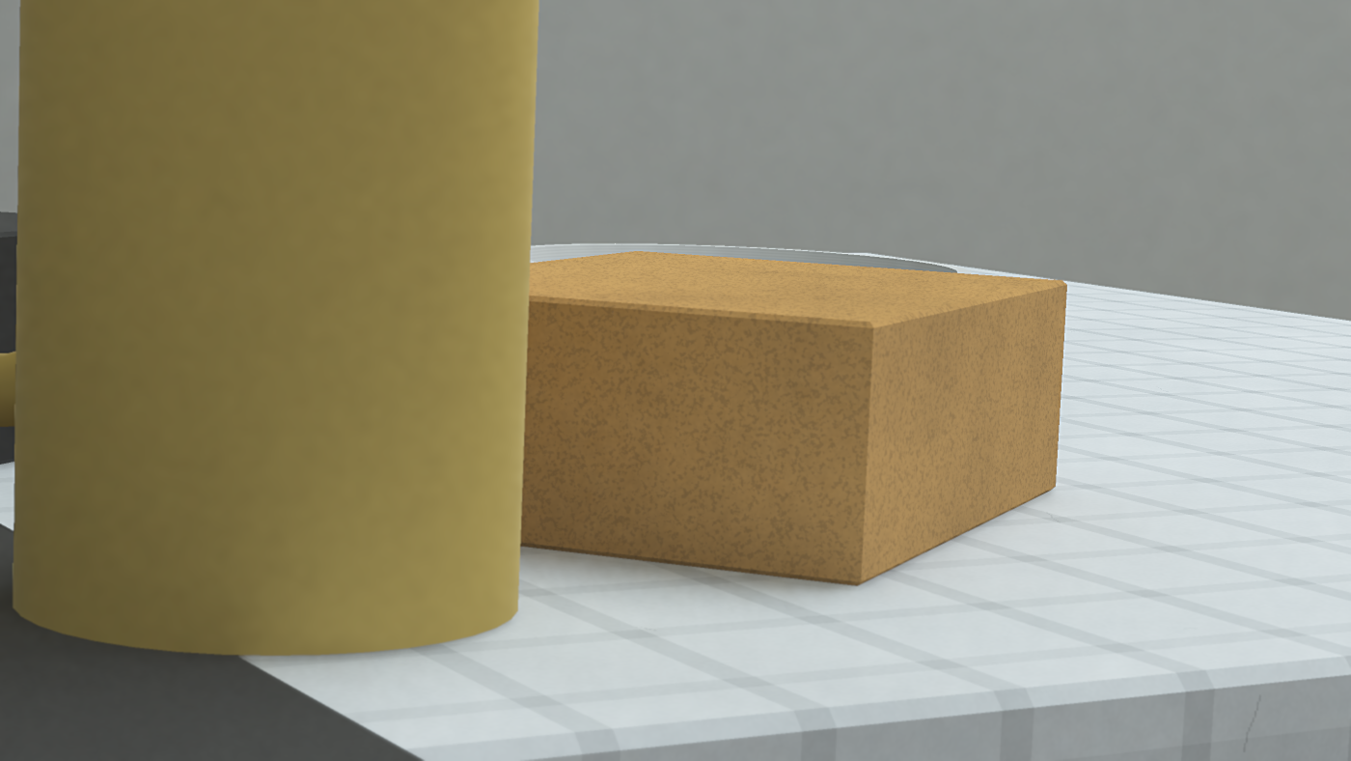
Work out which of the box at (x=783, y=409) and the surface at (x=110, y=115) is closer to the camera. -> the surface at (x=110, y=115)
Range to the surface at (x=34, y=399)? -> 33.2 centimetres
How far back from the lens is the surface at (x=335, y=561)? -> 32.3 centimetres
Depth of the surface at (x=1298, y=514) from the viewer? -> 46.7 centimetres
How far off is the surface at (x=0, y=349) from whoever took this picture? -> 45.7 centimetres
The surface at (x=4, y=521) is how far from the camera? -> 40.8 centimetres
Estimate the camera's range to the surface at (x=310, y=346). -> 31.8 centimetres
